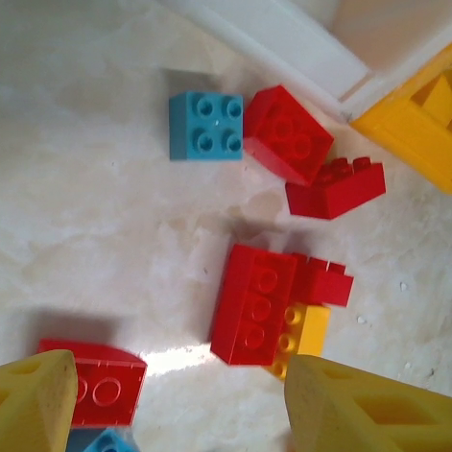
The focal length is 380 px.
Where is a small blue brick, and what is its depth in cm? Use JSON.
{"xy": [205, 120], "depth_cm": 17.8}
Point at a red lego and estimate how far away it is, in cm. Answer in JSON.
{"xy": [111, 373], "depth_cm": 17.3}
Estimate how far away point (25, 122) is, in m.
0.162
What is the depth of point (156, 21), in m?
0.181
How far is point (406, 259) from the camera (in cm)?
29.4
